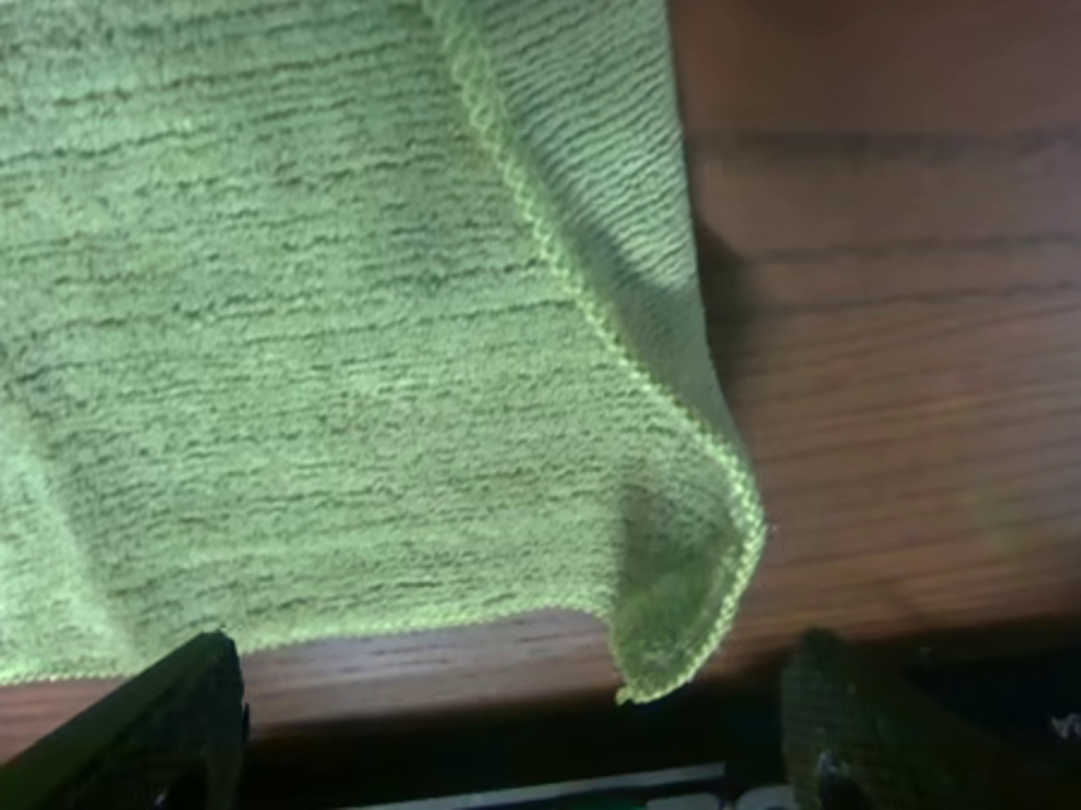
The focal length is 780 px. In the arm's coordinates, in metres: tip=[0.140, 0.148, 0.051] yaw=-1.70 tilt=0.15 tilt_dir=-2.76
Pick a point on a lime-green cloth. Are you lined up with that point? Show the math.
Lime-green cloth: at (226, 346)
Going straight down, the gripper lands at: (480, 404)
Gap right in the picture ≈ -0.045 m
Gap up in the picture ≈ 0.014 m
Picture right, in the arm's axes = (cos(yaw), sin(yaw)) = (cos(-1.70), sin(-1.70)) = (-0.129, -0.992)
Picture up, in the arm's axes = (-sin(yaw), cos(yaw)) = (0.992, -0.129)
Move = gap right · picture right + gap up · picture up = -0.045 · (-0.129, -0.992) + 0.014 · (0.992, -0.129) = (0.020, 0.043) m
Goal = tip + move = (0.140, 0.148) + (0.020, 0.043) = (0.160, 0.191) m
Distance to move = √(0.020² + 0.043²) = 0.047 m
Lined up (within 0.02 m)? 0.047 ≥ 0.02, so no
